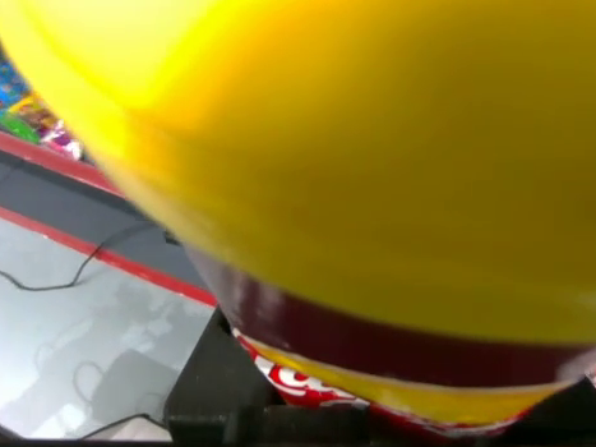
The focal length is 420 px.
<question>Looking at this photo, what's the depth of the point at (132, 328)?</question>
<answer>1.25 m</answer>
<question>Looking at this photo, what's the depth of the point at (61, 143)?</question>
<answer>0.91 m</answer>
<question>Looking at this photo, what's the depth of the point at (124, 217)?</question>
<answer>1.28 m</answer>
